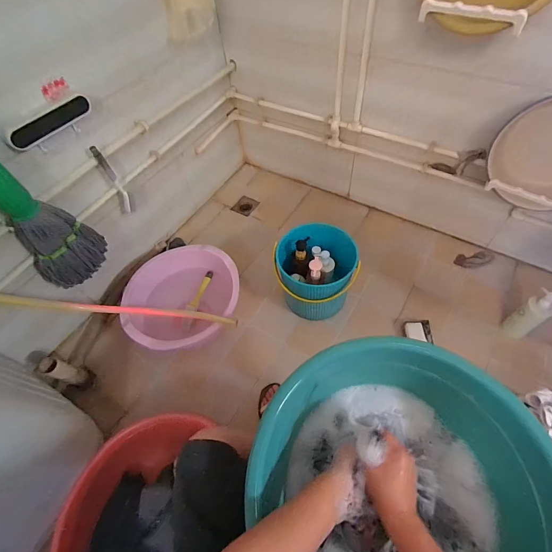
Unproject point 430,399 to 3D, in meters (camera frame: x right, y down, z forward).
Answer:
(0.290, 0.232, 0.582)

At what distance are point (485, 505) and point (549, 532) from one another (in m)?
0.107

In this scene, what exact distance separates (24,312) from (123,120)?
685 mm

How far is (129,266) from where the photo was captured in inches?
49.67

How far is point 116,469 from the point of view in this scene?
80.6 centimetres

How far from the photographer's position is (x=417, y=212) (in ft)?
4.278

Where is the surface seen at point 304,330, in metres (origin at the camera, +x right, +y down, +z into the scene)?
(0.101, 0.194, 1.112)

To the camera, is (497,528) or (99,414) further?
(99,414)

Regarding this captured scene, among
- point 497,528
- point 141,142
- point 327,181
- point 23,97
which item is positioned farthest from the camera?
point 327,181

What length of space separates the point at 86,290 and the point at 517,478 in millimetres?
1248

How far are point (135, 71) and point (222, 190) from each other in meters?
0.622

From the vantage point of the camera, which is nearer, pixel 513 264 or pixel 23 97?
pixel 23 97

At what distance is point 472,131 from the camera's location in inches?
38.19

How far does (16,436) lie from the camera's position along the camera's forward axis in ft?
2.162

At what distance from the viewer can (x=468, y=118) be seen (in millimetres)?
956

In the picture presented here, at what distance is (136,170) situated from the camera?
1.119 metres

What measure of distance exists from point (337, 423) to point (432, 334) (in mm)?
637

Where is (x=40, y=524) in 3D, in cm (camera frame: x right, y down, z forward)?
(-52.0, 55.0, 69.8)

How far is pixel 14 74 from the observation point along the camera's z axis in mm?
802

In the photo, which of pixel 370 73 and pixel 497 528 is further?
pixel 370 73

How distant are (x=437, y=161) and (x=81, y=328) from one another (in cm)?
140.8

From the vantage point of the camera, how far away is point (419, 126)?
3.486 feet

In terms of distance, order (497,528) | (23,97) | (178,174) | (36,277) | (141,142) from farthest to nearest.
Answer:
(178,174) → (141,142) → (36,277) → (23,97) → (497,528)
